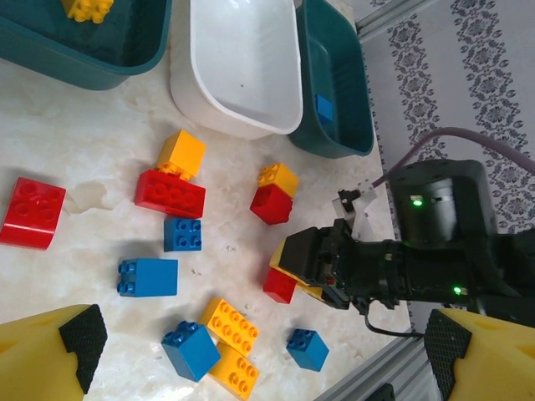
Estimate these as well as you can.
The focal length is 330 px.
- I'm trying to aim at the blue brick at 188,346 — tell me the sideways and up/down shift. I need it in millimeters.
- Left by 67 mm, then down by 168 mm.
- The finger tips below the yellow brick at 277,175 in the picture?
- Yes.
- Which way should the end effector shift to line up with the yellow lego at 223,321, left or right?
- Left.
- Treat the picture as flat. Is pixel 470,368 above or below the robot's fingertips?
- Below.
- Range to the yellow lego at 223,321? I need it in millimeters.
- 333 mm.
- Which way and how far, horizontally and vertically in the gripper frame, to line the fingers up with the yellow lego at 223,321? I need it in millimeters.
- Left by 41 mm, then down by 181 mm.
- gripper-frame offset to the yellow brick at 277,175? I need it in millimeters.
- Right by 17 mm, then down by 77 mm, then forward by 317 mm.
